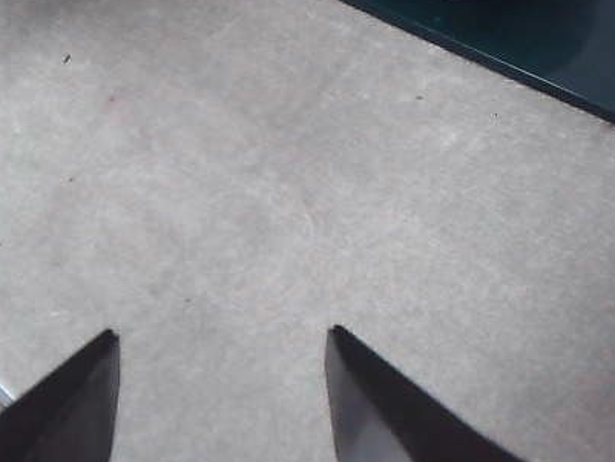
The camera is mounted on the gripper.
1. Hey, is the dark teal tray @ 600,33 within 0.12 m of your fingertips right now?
no
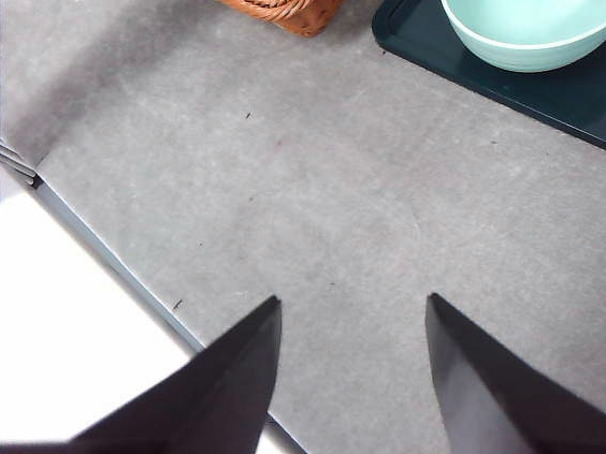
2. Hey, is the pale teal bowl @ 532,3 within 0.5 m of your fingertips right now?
yes
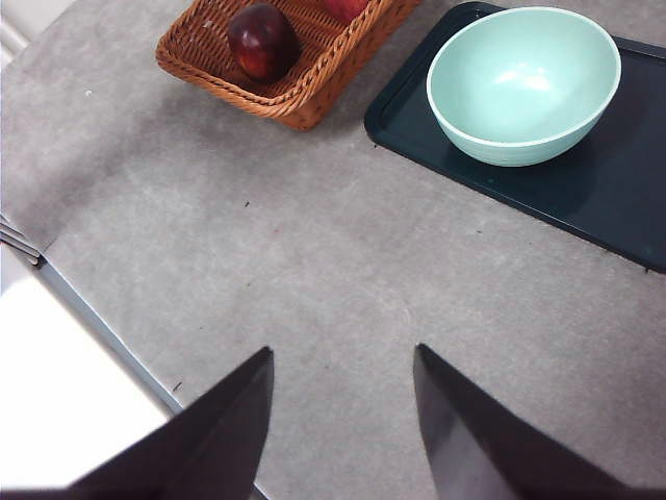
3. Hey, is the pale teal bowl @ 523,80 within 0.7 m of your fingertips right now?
yes
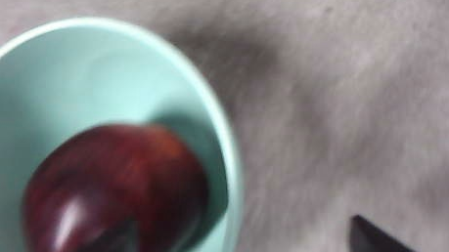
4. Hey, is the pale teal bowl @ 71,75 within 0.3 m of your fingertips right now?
yes
